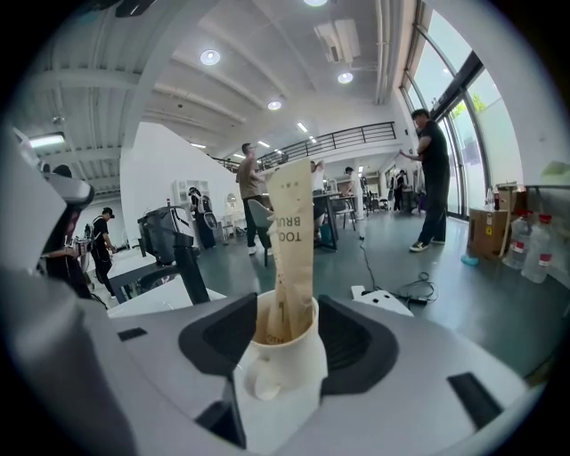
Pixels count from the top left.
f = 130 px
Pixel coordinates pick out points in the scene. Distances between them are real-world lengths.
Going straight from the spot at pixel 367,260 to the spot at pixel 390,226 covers 1.78 m.
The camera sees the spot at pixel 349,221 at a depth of 3.68 m.
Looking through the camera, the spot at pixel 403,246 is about 1.43 m away.
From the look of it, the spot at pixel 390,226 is 2.44 m from the camera.
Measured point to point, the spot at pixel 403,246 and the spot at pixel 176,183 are 4.87 m apart.
